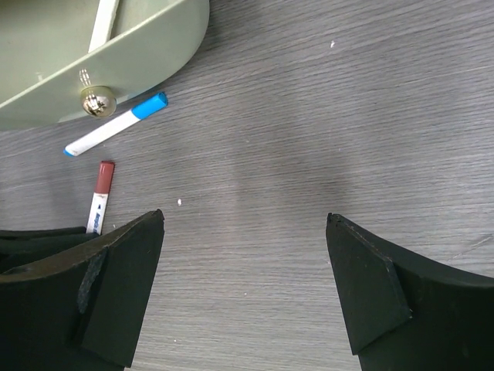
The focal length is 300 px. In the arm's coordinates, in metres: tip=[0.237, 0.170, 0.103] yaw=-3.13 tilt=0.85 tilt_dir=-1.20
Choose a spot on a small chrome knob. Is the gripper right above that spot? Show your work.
Small chrome knob: at (98, 100)
Spot straight below the gripper: (287, 199)
Error right in the picture ≈ -0.114 m
Error up in the picture ≈ 0.070 m
Picture right, in the arm's axes = (cos(yaw), sin(yaw)) = (cos(-3.13), sin(-3.13)) = (-1.000, -0.012)
Picture up, in the arm's axes = (-sin(yaw), cos(yaw)) = (0.012, -1.000)
Move = error right · picture right + error up · picture up = -0.114 · (-1.000, -0.012) + 0.070 · (0.012, -1.000) = (0.115, -0.069) m
Goal = tip + move = (0.237, 0.170) + (0.115, -0.069) = (0.352, 0.101) m
Length of the move = √(0.115² + (-0.069)²) = 0.134 m
Lined up (within 0.02 m)? 0.134 ≥ 0.02, so no
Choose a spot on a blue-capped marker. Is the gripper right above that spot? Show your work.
Blue-capped marker: at (157, 102)
Spot straight below the gripper: (287, 199)
Error right in the picture ≈ -0.108 m
Error up in the picture ≈ 0.077 m
Picture right, in the arm's axes = (cos(yaw), sin(yaw)) = (cos(-3.13), sin(-3.13)) = (-1.000, -0.012)
Picture up, in the arm's axes = (-sin(yaw), cos(yaw)) = (0.012, -1.000)
Move = error right · picture right + error up · picture up = -0.108 · (-1.000, -0.012) + 0.077 · (0.012, -1.000) = (0.109, -0.076) m
Goal = tip + move = (0.237, 0.170) + (0.109, -0.076) = (0.346, 0.094) m
Length of the move = √(0.109² + (-0.076)²) = 0.133 m
Lined up (within 0.02 m)? 0.133 ≥ 0.02, so no
